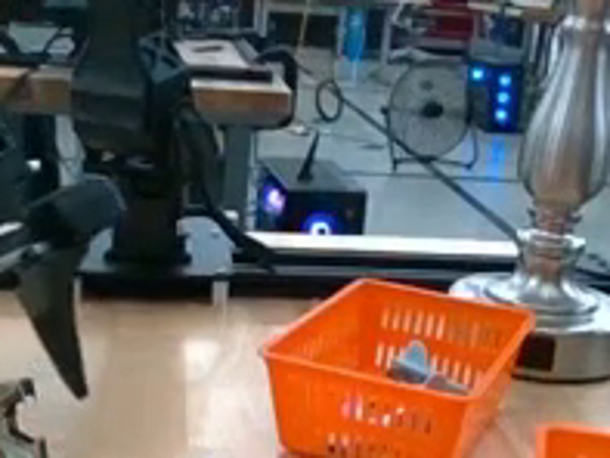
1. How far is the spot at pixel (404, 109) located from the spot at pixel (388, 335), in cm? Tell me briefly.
The spot at pixel (404, 109) and the spot at pixel (388, 335) are 380.5 centimeters apart.
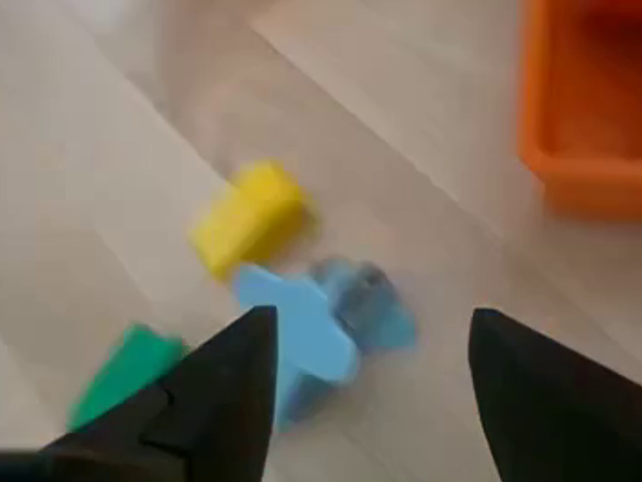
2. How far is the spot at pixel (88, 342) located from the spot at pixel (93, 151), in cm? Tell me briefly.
The spot at pixel (88, 342) and the spot at pixel (93, 151) are 7.1 centimeters apart.
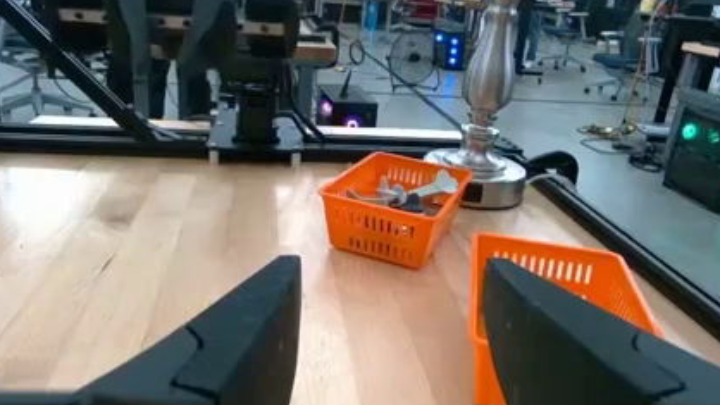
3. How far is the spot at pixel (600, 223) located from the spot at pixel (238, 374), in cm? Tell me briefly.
The spot at pixel (600, 223) and the spot at pixel (238, 374) are 59.5 centimeters apart.
